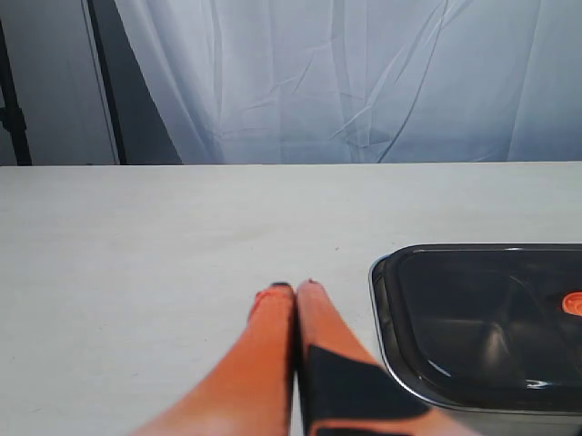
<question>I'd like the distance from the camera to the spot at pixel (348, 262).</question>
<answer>approximately 47.1 centimetres</answer>
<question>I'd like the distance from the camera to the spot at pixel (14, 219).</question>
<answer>approximately 54.6 centimetres</answer>
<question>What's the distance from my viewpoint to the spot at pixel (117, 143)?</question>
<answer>approximately 107.5 centimetres</answer>
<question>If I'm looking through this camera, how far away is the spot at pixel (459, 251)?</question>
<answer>approximately 37.5 centimetres</answer>
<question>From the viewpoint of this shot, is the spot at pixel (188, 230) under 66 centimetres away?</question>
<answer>yes</answer>
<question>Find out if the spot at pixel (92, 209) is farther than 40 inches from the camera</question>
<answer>no</answer>
